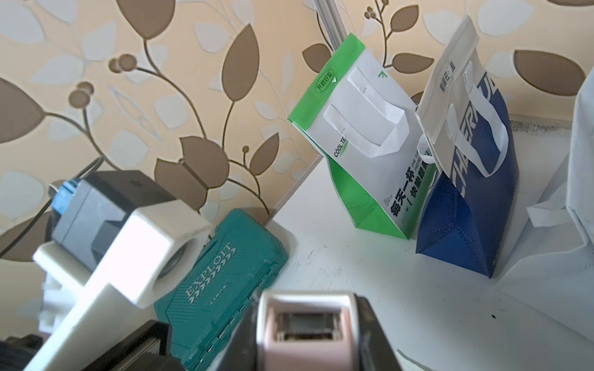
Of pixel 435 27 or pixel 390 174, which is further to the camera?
pixel 435 27

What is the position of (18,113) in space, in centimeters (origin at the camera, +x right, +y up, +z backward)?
(-40.4, 10.0, -42.7)

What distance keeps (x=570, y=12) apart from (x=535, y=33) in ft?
0.16

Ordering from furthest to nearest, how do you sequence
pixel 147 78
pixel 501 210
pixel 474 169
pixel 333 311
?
pixel 147 78 → pixel 501 210 → pixel 474 169 → pixel 333 311

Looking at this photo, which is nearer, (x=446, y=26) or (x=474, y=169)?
(x=474, y=169)

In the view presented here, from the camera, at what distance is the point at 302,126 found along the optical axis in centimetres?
40.4

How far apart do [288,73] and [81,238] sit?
0.62m

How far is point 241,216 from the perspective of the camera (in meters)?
0.67

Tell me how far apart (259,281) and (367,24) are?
56.6cm

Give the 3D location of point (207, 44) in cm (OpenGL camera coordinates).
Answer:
(-17.2, 25.7, -55.0)

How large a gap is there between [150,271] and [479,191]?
367mm

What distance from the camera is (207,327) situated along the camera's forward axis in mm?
533

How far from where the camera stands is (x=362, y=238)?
0.56 m

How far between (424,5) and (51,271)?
0.63m

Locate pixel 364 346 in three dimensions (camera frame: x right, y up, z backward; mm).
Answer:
(15, -33, -69)

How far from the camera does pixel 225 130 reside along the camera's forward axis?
627mm

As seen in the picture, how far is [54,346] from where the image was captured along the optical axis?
0.388ft

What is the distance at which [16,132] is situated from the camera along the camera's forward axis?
43.5 cm

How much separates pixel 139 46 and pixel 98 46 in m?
0.06

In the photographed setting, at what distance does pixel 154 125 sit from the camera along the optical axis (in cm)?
54.1

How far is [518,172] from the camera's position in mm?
458

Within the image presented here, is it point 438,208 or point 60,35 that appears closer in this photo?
point 438,208

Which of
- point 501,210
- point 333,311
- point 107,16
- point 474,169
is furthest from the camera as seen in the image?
point 107,16
